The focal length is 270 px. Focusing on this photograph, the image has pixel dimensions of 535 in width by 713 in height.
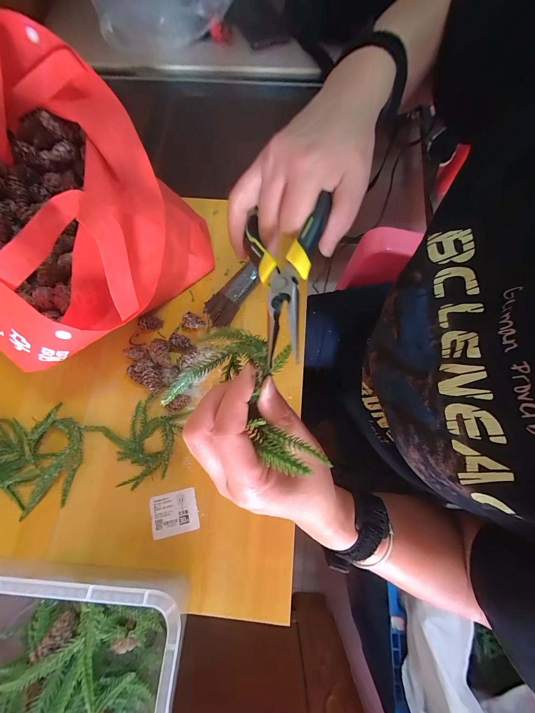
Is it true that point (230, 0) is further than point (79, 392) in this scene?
Yes

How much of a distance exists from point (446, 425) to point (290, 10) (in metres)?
0.815

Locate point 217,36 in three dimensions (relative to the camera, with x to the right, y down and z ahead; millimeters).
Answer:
(-90, -579, 480)

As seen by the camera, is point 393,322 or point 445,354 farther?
point 393,322

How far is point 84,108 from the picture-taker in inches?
12.56

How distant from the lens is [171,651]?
18.8 cm

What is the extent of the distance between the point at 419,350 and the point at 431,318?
28 mm

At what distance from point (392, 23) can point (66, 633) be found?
60.0cm

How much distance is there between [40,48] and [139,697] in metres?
0.725

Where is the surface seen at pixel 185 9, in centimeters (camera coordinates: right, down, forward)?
(-13.9, -59.1, 45.2)

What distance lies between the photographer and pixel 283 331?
6.66 inches

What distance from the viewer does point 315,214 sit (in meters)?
0.184

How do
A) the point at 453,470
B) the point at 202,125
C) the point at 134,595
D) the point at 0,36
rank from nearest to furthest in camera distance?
the point at 453,470
the point at 134,595
the point at 0,36
the point at 202,125

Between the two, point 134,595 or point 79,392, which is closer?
point 134,595

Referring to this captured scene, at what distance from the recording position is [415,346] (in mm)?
224

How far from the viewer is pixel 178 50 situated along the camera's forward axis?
47.5 centimetres

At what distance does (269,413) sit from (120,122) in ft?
1.241

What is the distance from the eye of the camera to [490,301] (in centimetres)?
18.2

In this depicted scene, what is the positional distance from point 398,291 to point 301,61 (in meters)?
0.518

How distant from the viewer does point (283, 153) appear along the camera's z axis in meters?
0.175

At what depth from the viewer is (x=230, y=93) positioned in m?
0.497

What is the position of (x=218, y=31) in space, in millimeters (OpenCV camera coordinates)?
(-87, -581, 475)

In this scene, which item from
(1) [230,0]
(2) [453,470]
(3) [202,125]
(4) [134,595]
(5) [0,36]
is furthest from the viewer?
(3) [202,125]
